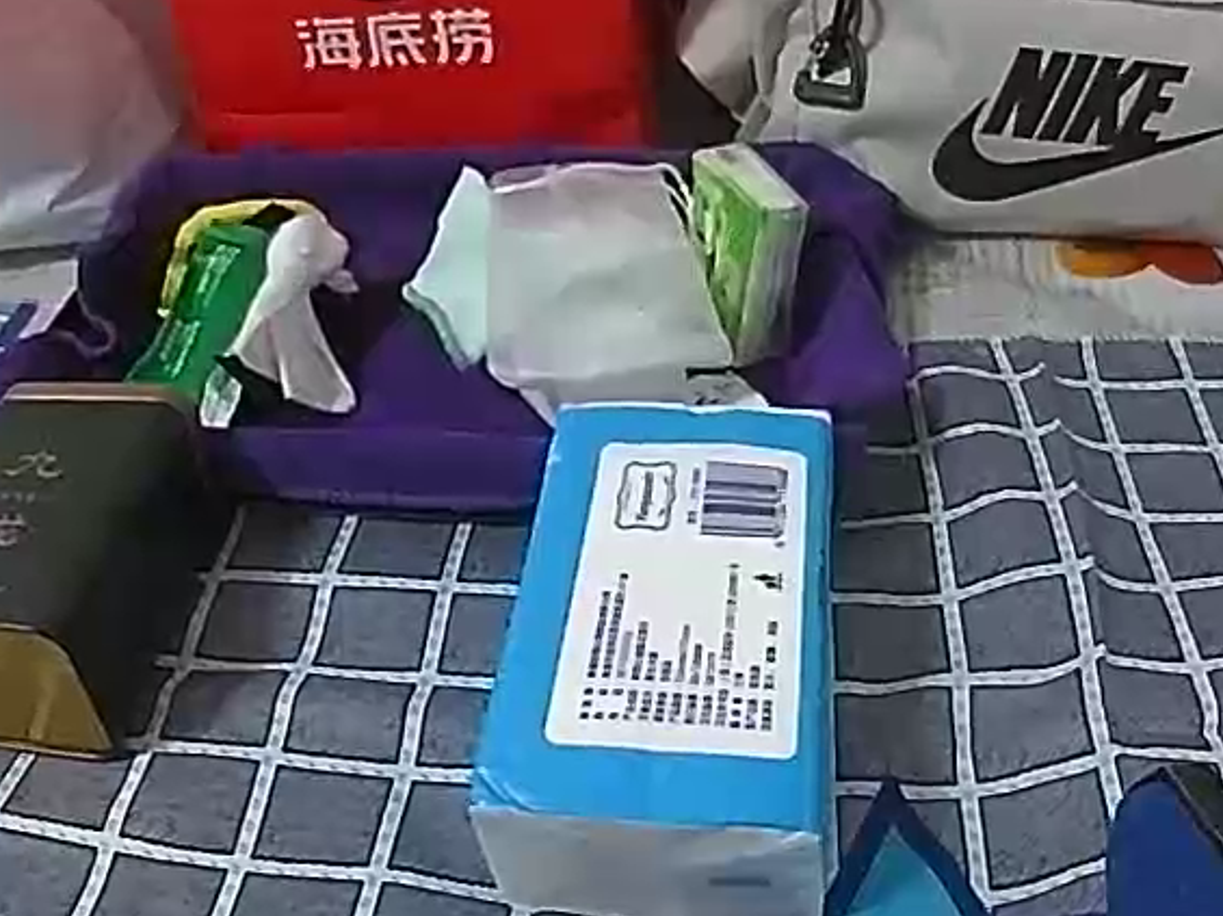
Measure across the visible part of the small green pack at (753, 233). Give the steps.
Actual size ≈ 7.9 cm
Edge pixels: (729, 145), (782, 339)
Size in the image = sqrt((782 - 729)^2 + (339 - 145)^2) = 201 px
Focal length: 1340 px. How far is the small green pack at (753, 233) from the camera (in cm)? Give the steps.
Depth = focal length * actual size / size in the image = 1340 * 7.9 / 201 = 52.7 cm
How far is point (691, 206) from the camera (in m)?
0.528
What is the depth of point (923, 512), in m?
0.464
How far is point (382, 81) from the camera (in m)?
0.626
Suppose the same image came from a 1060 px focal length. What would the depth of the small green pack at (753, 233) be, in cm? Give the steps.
Depth = focal length * actual size / size in the image = 1060 * 7.9 / 201 = 41.7 cm
